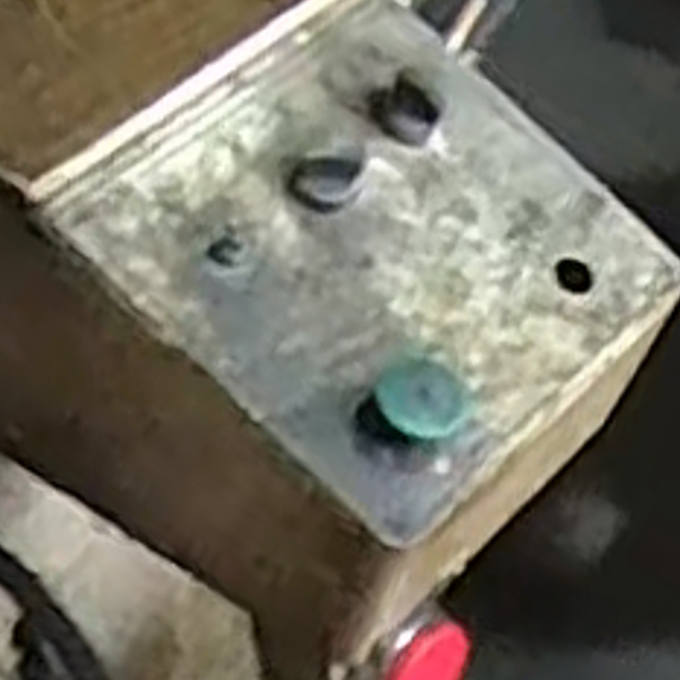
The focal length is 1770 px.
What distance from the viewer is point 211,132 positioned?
825 mm

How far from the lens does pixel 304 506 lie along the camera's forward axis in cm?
78.0

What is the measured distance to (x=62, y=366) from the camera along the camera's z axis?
871 millimetres

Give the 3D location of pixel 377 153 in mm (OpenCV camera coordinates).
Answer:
(18, -87, 840)

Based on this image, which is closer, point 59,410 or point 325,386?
point 325,386

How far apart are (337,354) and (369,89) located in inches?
5.69

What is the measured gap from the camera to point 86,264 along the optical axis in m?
0.791

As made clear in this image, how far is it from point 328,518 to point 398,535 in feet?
0.119

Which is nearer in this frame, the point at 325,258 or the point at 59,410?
the point at 325,258

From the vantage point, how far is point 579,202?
2.838ft

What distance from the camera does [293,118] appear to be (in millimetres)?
844

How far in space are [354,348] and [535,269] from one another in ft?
0.339

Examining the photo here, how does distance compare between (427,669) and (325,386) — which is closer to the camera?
(325,386)

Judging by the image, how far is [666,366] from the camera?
1485 mm

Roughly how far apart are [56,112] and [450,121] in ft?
0.609

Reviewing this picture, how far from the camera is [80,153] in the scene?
2.620 feet

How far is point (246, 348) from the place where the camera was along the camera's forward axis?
78.3 cm

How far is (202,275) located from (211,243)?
16 mm

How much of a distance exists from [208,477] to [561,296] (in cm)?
18.7

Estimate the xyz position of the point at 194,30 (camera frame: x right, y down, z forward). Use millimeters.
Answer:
(-67, -144, 853)

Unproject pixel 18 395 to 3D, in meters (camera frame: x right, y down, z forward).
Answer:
(-0.164, 0.029, 0.923)
